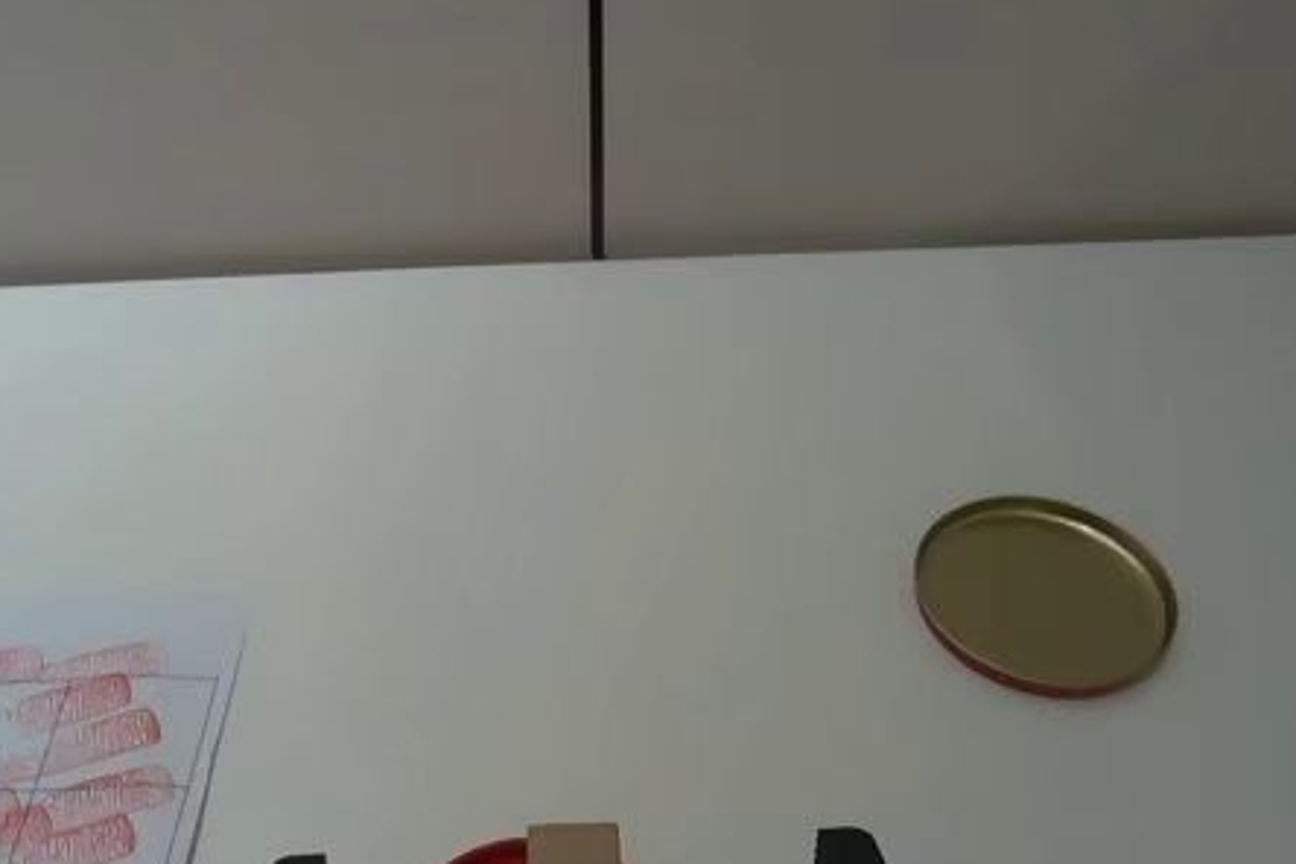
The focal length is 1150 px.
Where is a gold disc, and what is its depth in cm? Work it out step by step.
Location: (1043, 596)
Opposite edges: (918, 596), (1174, 596)
Size in the image = 1174 - 918 = 256 px
Real size ≈ 8.4 cm
Distance = focal length · real size / size in the image = 1150 · 8.4 / 256 = 37.7 cm
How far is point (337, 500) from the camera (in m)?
0.410
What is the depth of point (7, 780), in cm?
32.8
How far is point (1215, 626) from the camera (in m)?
0.372
